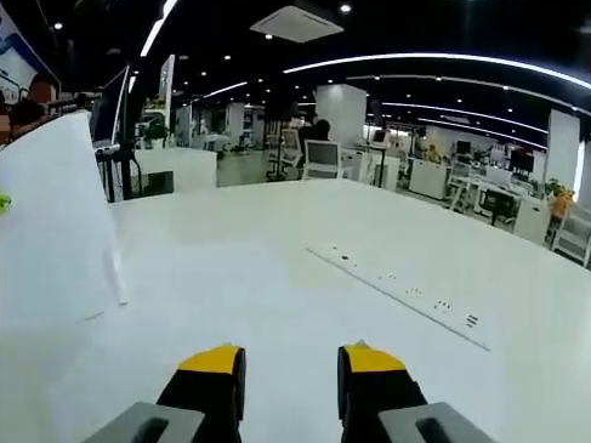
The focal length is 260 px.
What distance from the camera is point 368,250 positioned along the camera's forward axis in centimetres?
40.0

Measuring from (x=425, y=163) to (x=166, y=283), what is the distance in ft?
16.974

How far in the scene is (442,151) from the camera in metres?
4.520

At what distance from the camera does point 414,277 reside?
322 mm

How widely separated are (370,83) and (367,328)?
18.427 feet

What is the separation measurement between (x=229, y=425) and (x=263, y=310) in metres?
0.189

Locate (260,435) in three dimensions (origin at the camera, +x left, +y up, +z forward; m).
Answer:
(0.022, -0.134, 0.117)

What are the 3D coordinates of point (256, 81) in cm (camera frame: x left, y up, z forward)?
(75.9, 279.9, 449.4)

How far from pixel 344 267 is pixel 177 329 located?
0.226 m

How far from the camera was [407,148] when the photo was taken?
15.149ft

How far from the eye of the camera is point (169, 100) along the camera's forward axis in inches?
109.45

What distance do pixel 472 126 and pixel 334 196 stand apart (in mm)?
5726

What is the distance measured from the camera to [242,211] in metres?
0.537

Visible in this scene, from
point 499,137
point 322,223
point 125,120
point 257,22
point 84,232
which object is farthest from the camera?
point 499,137

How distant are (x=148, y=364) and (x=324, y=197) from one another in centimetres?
63.1

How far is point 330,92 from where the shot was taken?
459.6 cm

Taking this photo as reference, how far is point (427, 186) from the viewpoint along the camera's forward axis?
177.63 inches

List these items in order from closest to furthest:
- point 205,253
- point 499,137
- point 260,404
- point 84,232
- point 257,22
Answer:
point 260,404 < point 84,232 < point 205,253 < point 257,22 < point 499,137

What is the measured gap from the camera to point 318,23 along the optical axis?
96.13 inches

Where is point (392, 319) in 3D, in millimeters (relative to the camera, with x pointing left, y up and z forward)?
(-102, -102, 238)

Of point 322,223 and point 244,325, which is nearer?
point 244,325

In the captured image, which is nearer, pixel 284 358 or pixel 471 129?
pixel 284 358

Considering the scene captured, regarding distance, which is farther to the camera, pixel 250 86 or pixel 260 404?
pixel 250 86
